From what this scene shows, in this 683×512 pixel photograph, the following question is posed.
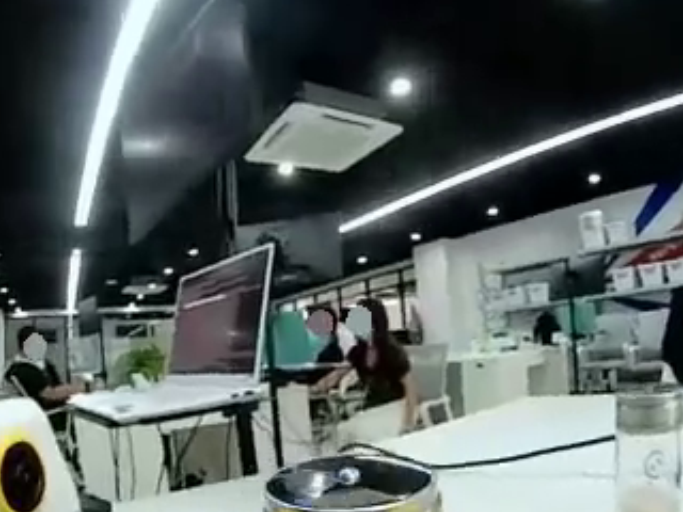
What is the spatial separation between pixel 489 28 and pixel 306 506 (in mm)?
3133

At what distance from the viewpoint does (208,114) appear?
2.372ft

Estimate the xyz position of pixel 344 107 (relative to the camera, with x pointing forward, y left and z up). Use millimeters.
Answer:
(3012, -16, 1031)

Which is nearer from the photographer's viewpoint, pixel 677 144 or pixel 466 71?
pixel 466 71

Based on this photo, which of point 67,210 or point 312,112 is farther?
point 67,210

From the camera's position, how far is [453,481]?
475 mm

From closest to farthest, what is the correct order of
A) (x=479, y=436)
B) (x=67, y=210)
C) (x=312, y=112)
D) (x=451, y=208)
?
(x=479, y=436), (x=312, y=112), (x=67, y=210), (x=451, y=208)

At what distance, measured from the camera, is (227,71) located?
678 mm

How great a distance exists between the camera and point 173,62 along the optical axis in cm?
83.3

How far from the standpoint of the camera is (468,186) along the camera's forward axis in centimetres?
523.0

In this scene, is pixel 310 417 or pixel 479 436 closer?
pixel 479 436

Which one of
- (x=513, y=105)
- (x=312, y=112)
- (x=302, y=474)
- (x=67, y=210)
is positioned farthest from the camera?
(x=67, y=210)

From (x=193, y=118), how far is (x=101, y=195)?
393.1cm

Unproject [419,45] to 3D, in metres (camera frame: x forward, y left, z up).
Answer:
(2.804, -0.504, 1.445)

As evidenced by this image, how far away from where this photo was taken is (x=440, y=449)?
64.6 centimetres

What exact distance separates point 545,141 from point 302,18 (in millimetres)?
2343

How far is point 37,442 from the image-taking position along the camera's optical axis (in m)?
0.110

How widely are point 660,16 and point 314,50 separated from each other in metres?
2.411

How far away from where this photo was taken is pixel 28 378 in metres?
2.856

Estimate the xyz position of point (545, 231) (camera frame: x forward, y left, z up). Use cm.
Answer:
(525.8, -253.1, 37.3)

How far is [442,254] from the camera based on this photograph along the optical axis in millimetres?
5640

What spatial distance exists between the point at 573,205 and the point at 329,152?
3.315 metres

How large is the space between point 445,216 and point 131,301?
417.5 cm
